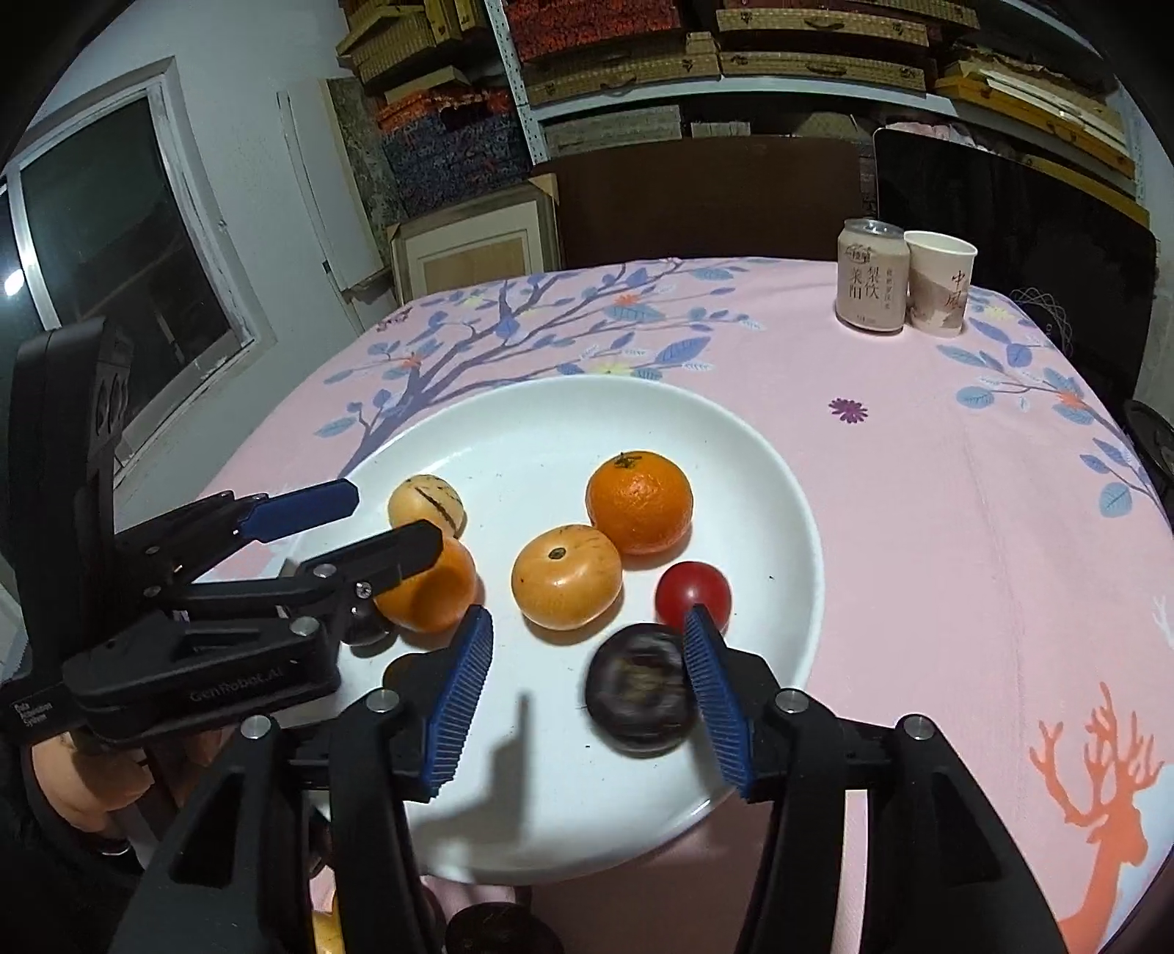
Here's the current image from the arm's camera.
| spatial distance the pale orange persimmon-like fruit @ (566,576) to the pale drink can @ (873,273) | 33.1 centimetres |
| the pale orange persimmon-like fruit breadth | 4.5 centimetres |
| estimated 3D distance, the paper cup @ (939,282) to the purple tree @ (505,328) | 42.1 centimetres |
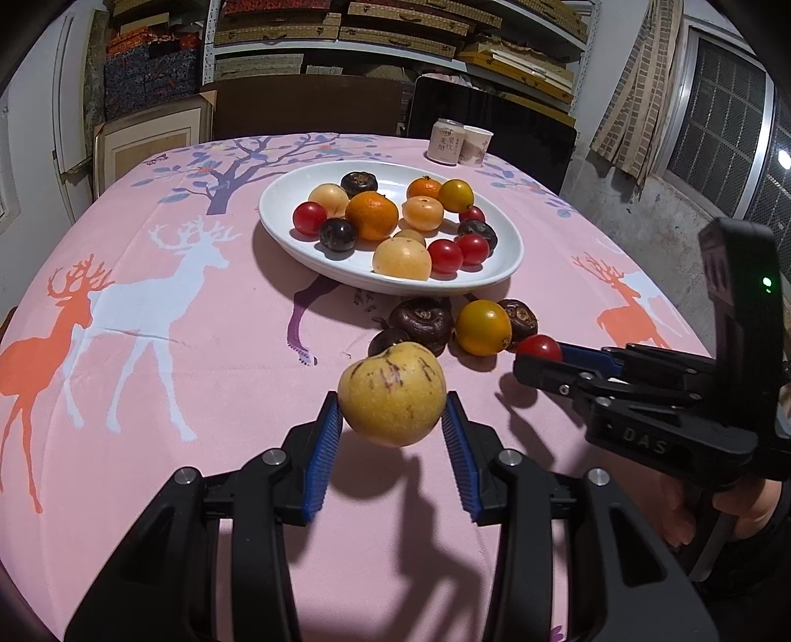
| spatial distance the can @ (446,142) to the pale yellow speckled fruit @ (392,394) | 56.1 centimetres |
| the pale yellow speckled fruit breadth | 4.0 centimetres |
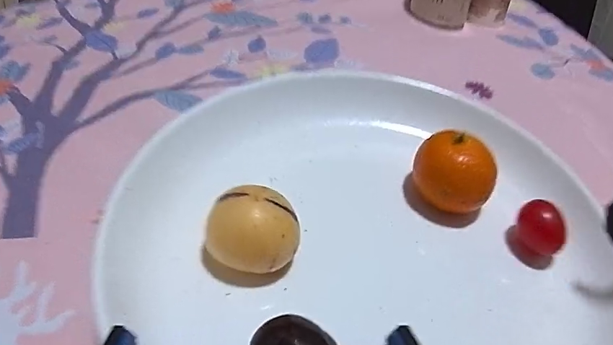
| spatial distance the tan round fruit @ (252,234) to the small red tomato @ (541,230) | 14.3 centimetres |
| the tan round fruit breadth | 4.0 centimetres |
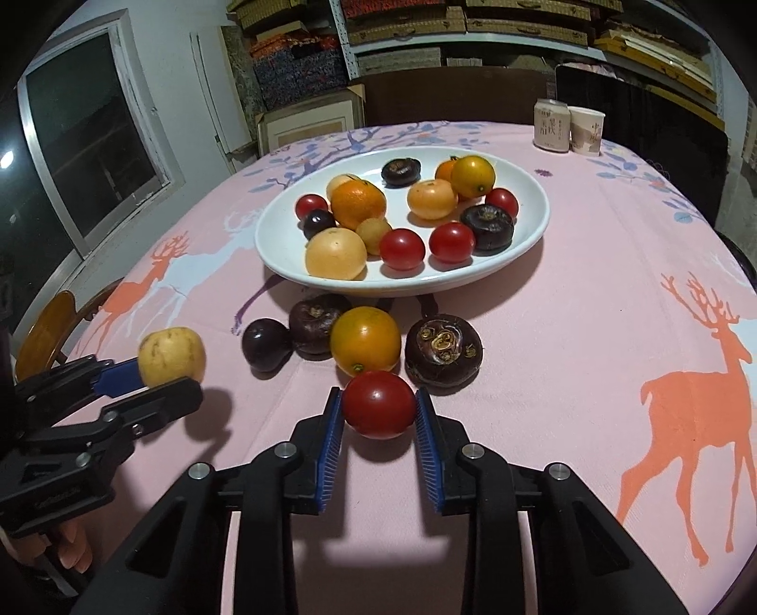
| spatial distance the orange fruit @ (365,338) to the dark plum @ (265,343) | 6.4 centimetres |
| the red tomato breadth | 3.0 centimetres |
